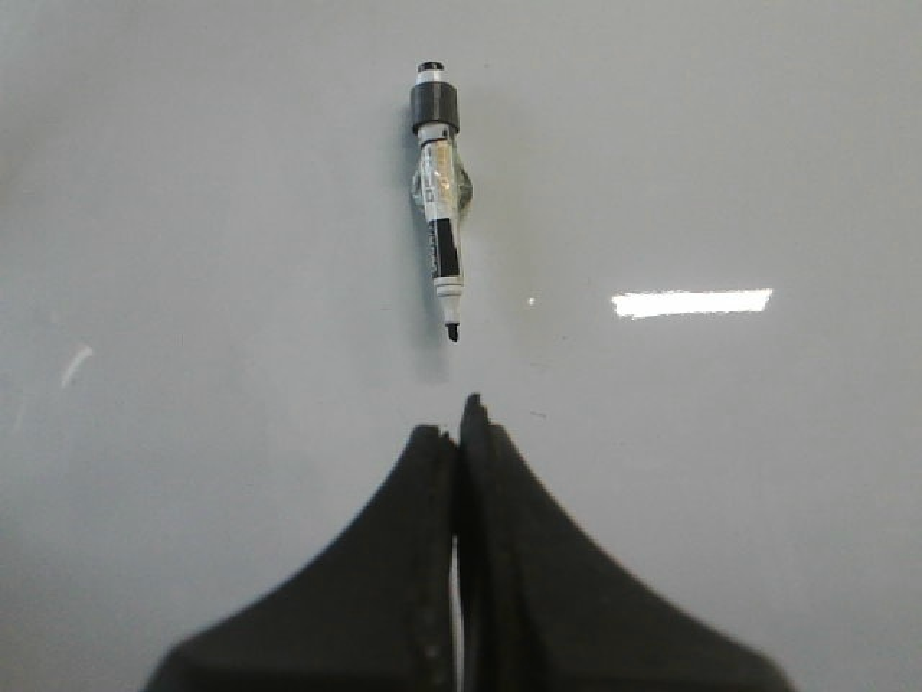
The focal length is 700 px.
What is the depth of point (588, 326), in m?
0.36
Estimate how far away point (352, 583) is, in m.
0.07
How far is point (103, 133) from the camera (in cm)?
37.5
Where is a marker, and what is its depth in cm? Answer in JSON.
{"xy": [442, 191], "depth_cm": 33.9}
